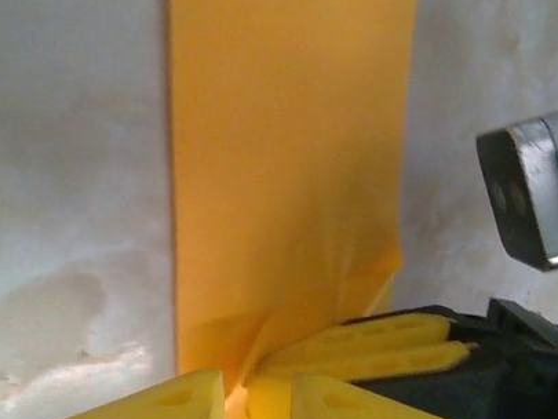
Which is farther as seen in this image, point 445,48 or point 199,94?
point 445,48

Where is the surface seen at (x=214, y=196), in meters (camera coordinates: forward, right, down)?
(0.147, -0.018, -0.004)

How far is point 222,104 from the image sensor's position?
0.14 meters

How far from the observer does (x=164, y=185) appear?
13.6 centimetres

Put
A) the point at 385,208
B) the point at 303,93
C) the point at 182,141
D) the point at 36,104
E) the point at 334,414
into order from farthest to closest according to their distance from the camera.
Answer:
the point at 385,208 → the point at 303,93 → the point at 182,141 → the point at 36,104 → the point at 334,414

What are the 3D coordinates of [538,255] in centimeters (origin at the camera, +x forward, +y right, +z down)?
(14.8, 6.9, 1.2)

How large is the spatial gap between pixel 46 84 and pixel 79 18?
0.02 m

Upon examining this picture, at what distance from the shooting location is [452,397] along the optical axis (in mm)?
132

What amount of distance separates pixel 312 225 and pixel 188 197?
0.161ft

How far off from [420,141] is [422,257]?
4.9cm

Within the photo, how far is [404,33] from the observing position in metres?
0.19

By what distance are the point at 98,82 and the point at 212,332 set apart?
77mm

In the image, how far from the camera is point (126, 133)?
0.412 feet

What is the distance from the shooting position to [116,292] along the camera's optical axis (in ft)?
0.44

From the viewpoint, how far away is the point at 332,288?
0.622ft

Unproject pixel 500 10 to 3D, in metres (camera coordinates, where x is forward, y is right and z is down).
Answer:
(0.226, 0.092, -0.082)

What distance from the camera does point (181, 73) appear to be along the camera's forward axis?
0.13 metres

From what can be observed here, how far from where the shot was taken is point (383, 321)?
0.19m

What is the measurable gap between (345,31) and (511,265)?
17.6cm

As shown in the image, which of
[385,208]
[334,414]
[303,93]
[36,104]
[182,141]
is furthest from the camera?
[385,208]

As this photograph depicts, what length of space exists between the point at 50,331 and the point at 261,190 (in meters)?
0.07

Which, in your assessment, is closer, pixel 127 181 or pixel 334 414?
pixel 334 414

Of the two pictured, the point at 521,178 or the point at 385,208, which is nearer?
the point at 521,178
